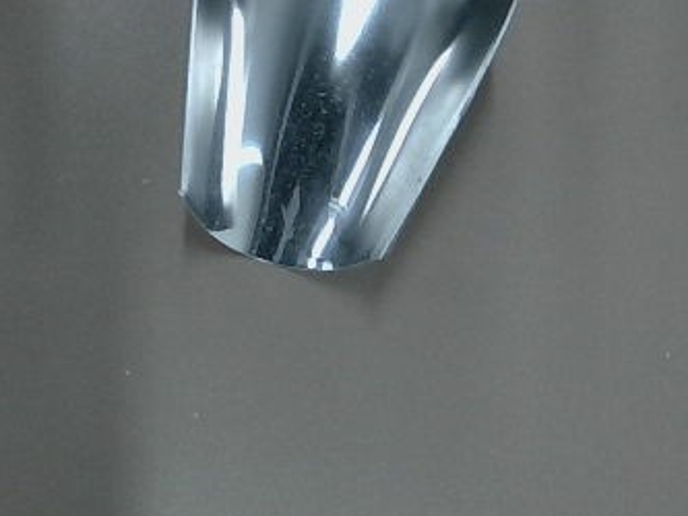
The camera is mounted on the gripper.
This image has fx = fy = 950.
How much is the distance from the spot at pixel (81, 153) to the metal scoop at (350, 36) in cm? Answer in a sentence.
That's roughly 9.8 cm.
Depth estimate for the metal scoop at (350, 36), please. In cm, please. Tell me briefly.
Depth: 29.8 cm.
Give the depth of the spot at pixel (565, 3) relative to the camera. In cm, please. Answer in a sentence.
I'd say 33.3 cm.
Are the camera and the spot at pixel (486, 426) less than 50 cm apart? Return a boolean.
true
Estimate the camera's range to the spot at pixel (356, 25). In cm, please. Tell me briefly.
Around 29.7 cm.
